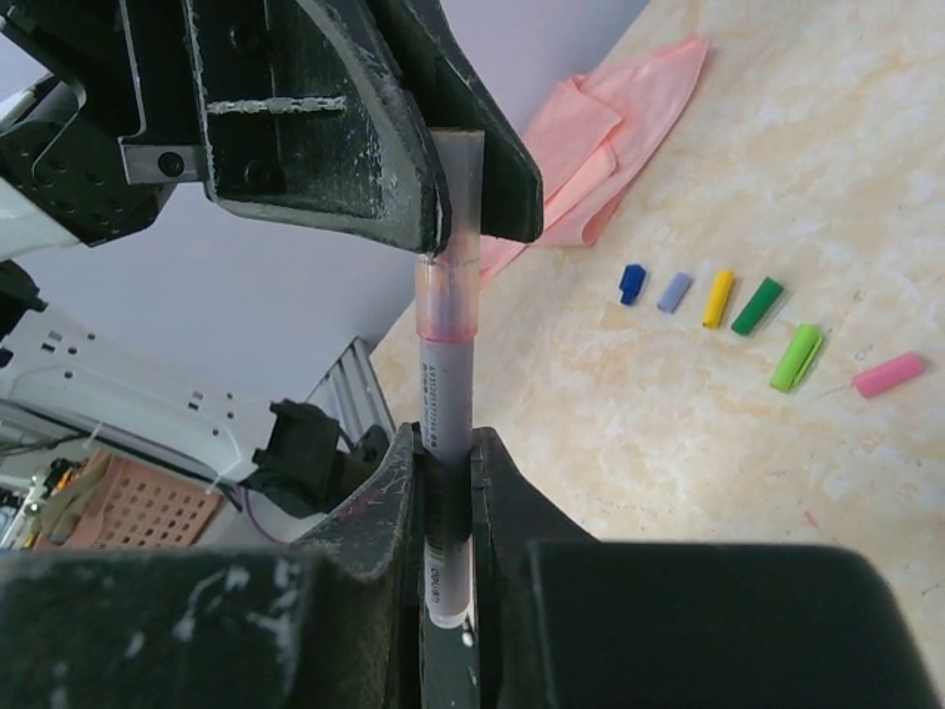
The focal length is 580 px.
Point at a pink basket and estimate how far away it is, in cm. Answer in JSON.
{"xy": [149, 508], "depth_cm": 85.0}
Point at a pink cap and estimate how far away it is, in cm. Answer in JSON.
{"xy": [907, 365], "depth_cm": 29.3}
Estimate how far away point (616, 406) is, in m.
0.43
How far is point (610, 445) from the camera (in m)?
0.42
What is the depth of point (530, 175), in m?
0.10
